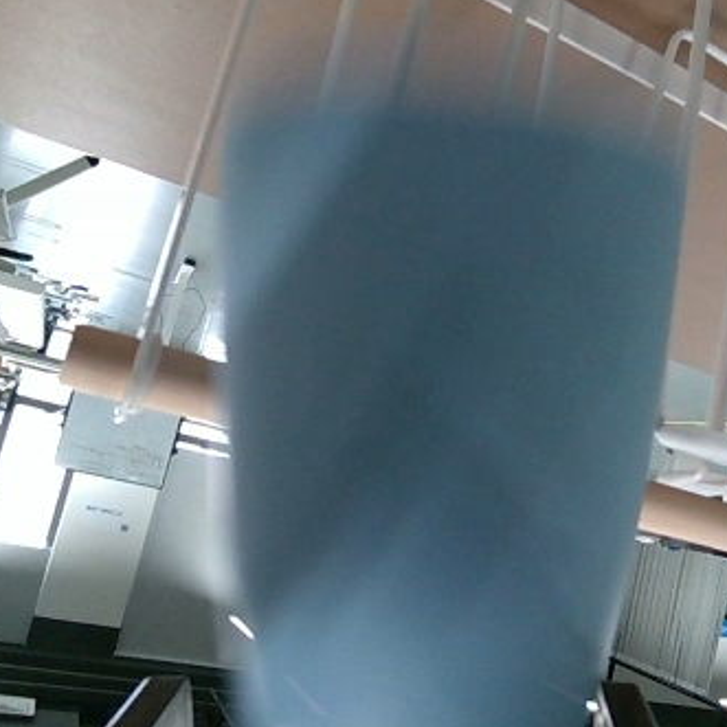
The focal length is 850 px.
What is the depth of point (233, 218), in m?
0.128
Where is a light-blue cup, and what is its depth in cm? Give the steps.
Position in the image: (453, 280)
Endpoints: (236, 491), (640, 491)
Size in the image = 640 - 236 = 404 px
Real size ≈ 6.3 cm
Distance = focal length * real size / size in the image = 850 * 6.3 / 404 = 13.3 cm
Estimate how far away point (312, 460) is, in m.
0.129
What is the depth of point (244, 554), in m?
0.125
